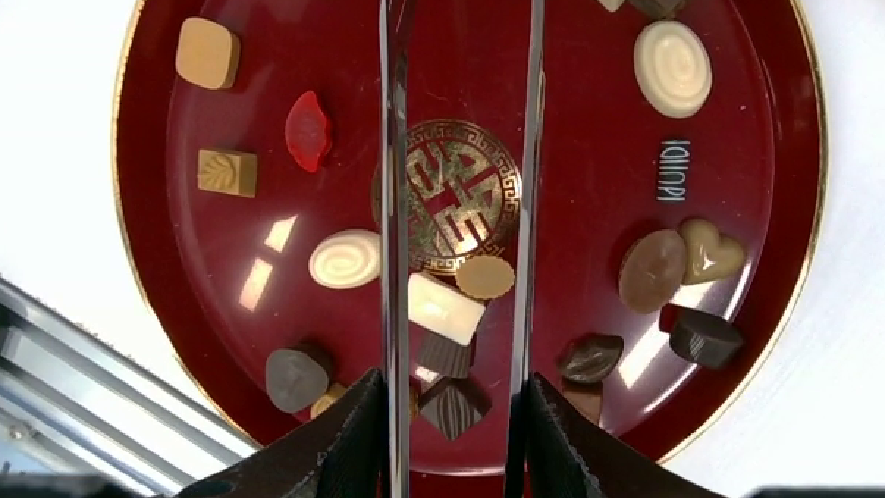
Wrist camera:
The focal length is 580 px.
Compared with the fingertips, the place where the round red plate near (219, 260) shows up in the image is higher.
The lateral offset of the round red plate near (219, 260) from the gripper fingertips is 0.120 meters to the left.
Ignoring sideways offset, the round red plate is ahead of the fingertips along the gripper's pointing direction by 0.122 meters.
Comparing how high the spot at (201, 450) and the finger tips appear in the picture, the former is lower.
